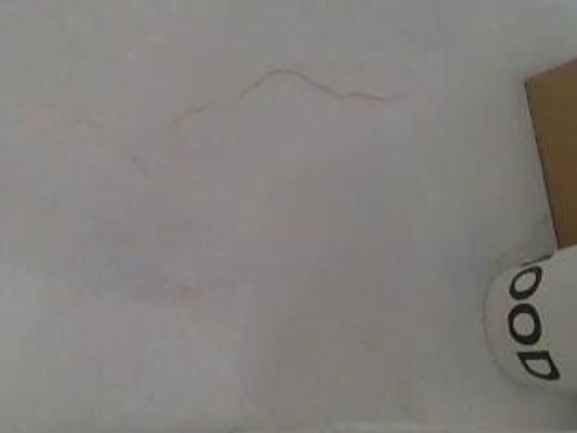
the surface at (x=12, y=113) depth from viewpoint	9.7 inches
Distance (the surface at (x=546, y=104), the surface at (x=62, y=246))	11.8 inches
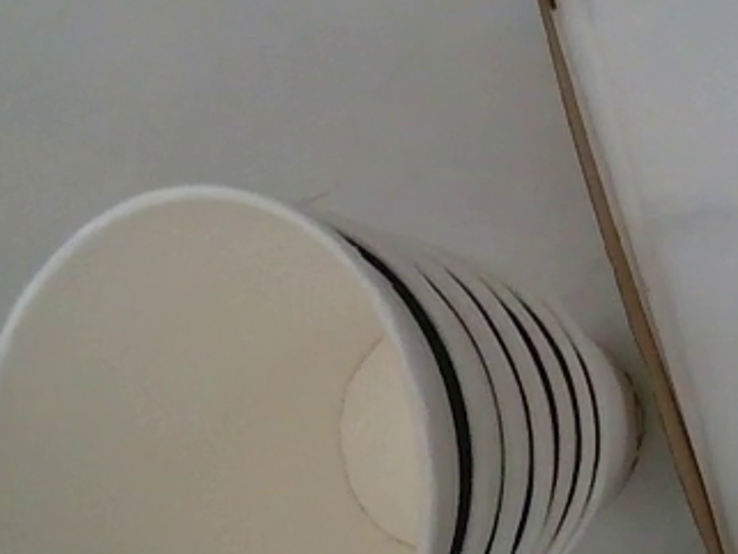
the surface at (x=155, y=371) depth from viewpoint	7.0 inches
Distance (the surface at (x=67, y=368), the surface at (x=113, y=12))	12.8 inches
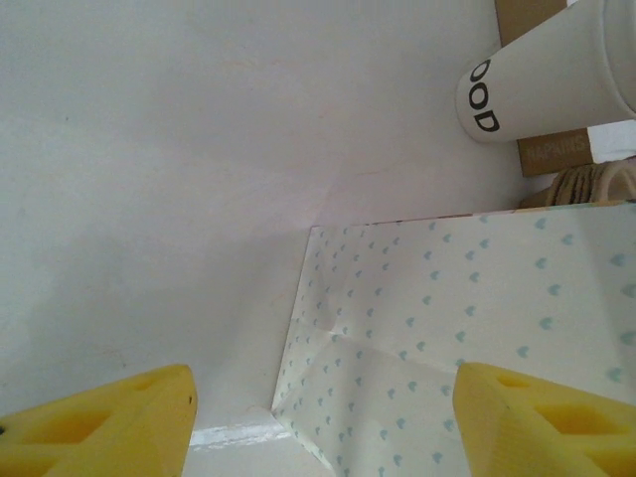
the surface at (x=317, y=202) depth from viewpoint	9.5 inches
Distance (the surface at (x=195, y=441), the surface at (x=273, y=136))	6.7 inches
